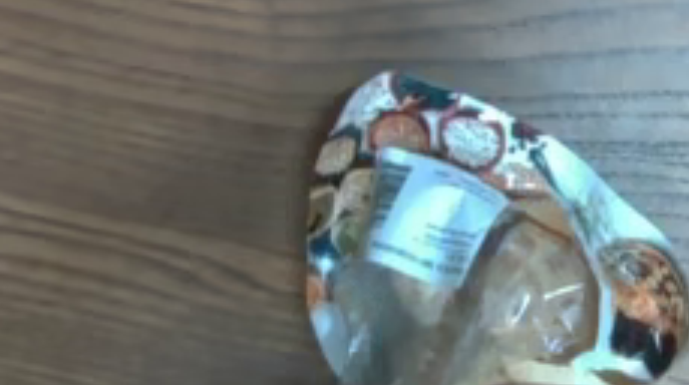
Grasp planning: width of the white printed label at (434, 215) in metres? Number only.
0.033
From this vantage point, how far off is the white printed label at (434, 215) in metres? Number only.
0.289
